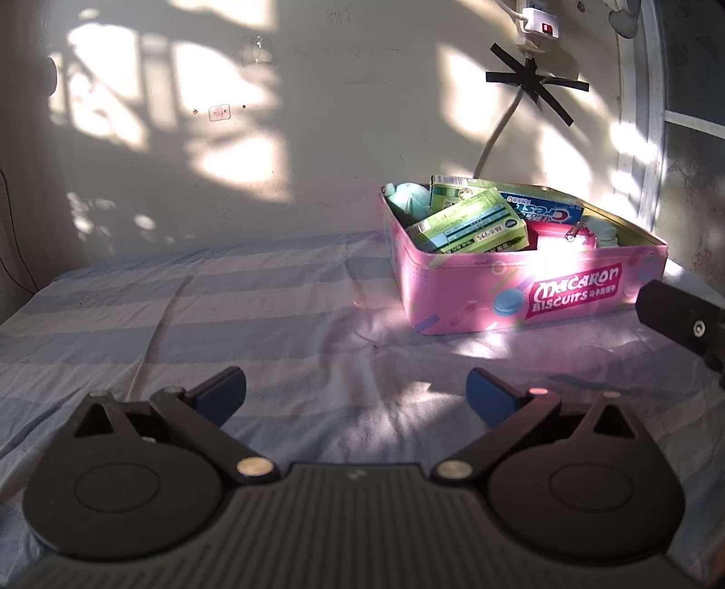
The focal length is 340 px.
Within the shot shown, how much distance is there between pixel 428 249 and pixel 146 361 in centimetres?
28.2

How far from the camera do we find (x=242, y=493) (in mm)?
52

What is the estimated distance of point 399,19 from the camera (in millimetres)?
378

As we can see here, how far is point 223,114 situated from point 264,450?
0.455 m

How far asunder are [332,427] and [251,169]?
0.412 meters

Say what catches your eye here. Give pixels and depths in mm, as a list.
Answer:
- blue Crest toothpaste box (541, 209): 357 mm
- green box (471, 229): 299 mm
- blue-and-white striped cloth (226, 317): 320 mm
- red pouch (562, 236): 282 mm

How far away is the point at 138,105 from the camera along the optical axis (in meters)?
0.392

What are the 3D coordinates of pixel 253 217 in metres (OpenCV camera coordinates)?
(-0.159, -0.118, 0.511)

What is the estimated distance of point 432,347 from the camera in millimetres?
259

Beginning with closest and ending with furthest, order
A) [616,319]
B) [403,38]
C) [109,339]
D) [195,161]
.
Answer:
[616,319] → [109,339] → [403,38] → [195,161]

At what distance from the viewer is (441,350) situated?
0.839 ft

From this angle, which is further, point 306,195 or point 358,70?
point 306,195

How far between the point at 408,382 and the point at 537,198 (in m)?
0.279

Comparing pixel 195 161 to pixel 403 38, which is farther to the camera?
pixel 195 161

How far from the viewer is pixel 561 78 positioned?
1.400 ft

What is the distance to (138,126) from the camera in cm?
40.9

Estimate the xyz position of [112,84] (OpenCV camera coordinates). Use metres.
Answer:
(-0.390, -0.334, 0.362)

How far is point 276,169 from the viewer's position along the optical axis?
48.0cm
